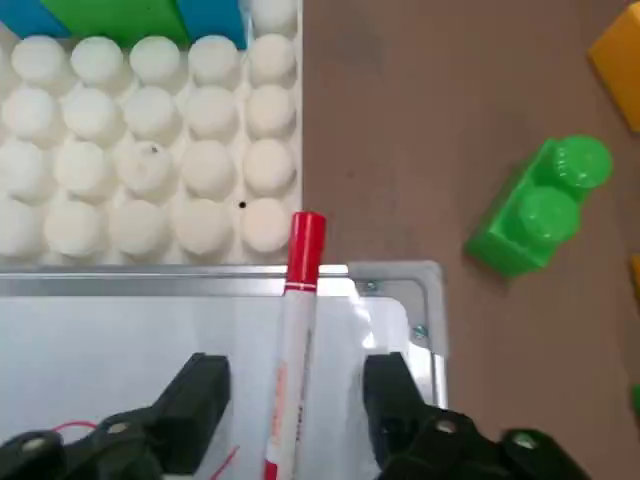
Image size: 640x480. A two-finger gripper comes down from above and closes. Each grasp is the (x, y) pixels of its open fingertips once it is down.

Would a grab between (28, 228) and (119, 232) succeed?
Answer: No

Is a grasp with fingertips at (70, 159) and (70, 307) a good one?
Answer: Yes

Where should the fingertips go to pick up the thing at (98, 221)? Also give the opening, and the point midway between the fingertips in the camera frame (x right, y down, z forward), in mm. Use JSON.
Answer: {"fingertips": [[69, 304], [79, 160]], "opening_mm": 72, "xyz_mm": [-122, -7, 188]}

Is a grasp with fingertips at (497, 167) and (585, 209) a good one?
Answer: Yes

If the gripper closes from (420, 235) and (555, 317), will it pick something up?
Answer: No

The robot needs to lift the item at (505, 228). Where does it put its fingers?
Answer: [[494, 277], [557, 135]]

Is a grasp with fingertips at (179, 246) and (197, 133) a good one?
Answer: No

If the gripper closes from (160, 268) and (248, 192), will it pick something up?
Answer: No

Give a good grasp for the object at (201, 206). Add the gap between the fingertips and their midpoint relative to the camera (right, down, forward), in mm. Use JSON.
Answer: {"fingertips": [[195, 290], [211, 172]], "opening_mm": 59, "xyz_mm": [-58, -7, 187]}

